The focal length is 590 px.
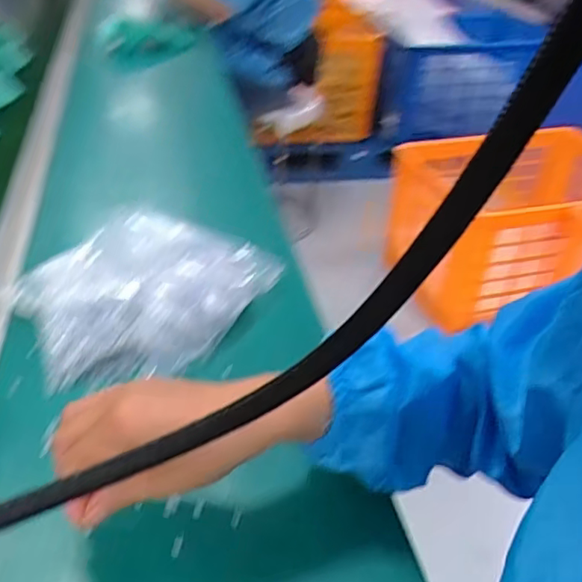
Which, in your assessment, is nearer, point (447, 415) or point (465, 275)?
point (447, 415)

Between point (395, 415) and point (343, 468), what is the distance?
52mm

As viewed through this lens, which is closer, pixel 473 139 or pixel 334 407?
pixel 334 407

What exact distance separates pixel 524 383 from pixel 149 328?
31.5cm

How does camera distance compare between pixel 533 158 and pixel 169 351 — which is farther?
pixel 533 158

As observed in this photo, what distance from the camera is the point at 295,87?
1.941 metres

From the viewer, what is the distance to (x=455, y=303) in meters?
1.721

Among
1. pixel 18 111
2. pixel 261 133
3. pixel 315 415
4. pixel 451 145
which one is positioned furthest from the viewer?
pixel 261 133

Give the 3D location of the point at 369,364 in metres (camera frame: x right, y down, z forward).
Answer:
(0.050, 0.048, 0.380)

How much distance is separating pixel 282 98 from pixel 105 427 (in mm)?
1759

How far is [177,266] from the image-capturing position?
575mm

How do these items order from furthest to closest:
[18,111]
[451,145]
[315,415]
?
[451,145] → [18,111] → [315,415]

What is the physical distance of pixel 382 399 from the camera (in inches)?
14.61

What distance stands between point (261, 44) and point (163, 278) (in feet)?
4.340

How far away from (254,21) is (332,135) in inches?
35.46

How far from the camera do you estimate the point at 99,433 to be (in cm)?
32.8

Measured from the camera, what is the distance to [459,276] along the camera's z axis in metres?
1.637

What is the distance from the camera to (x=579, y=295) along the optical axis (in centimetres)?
30.2

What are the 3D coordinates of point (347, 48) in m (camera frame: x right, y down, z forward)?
(0.225, -0.961, 2.376)

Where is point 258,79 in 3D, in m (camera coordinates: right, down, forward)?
(-0.097, -0.618, 1.750)

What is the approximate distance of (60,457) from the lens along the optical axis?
1.123ft

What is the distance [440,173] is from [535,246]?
37.1 cm

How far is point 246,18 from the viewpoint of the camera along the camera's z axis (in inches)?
62.49
